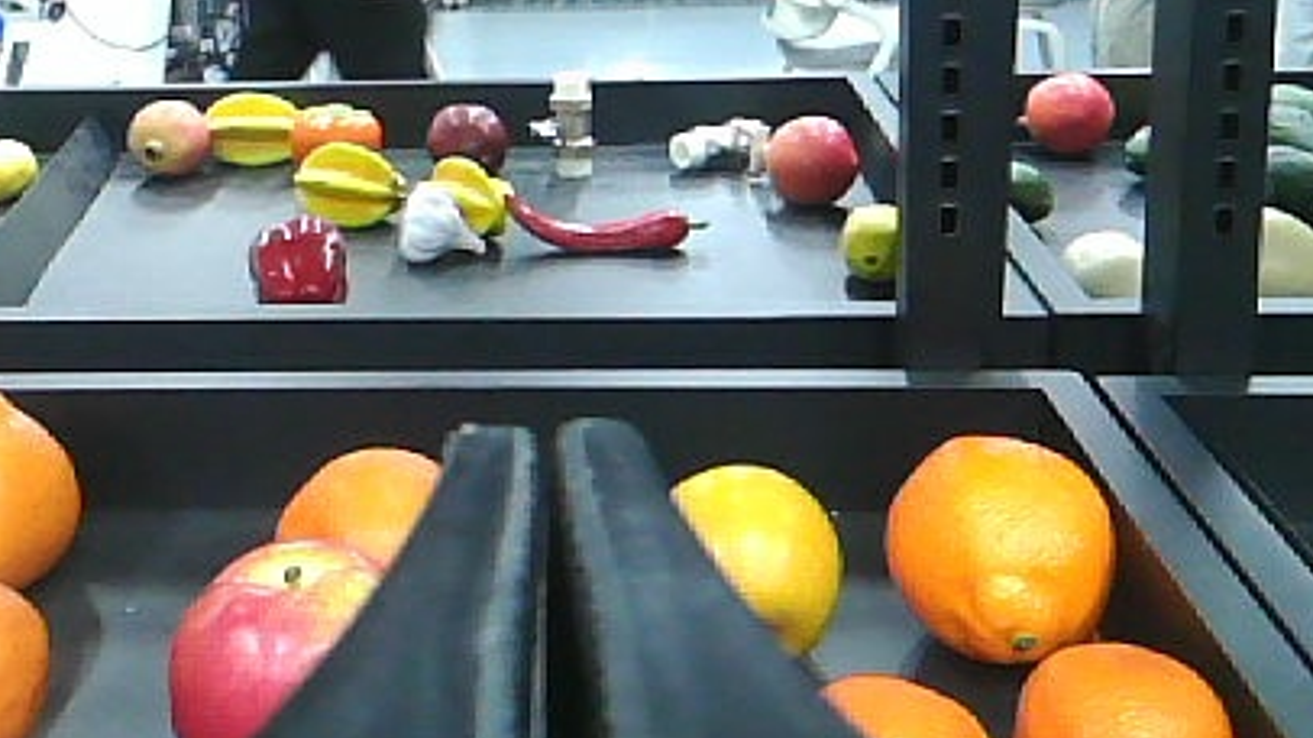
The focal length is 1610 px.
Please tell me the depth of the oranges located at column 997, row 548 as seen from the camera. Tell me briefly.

Along the camera's viewing axis, the oranges located at column 997, row 548 is 25.4 in out.

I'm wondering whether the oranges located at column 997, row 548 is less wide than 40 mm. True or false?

False

